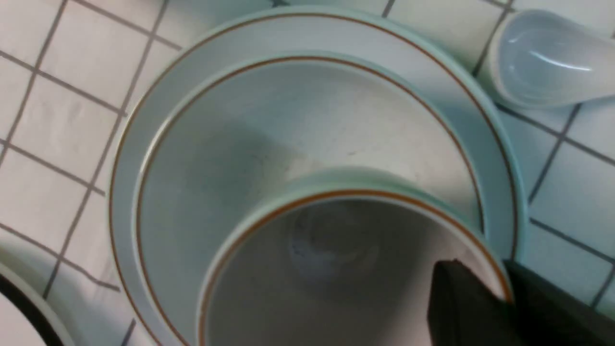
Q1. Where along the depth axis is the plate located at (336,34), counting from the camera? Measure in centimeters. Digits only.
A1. 19.3

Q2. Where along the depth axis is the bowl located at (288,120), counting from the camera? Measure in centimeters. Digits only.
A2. 20.4

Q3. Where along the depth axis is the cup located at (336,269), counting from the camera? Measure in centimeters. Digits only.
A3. 18.6

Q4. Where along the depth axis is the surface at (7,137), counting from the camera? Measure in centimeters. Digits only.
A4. 22.4

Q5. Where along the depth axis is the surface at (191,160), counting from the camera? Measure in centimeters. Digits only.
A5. 20.5

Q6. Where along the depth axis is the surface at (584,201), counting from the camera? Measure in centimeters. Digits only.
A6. 20.4

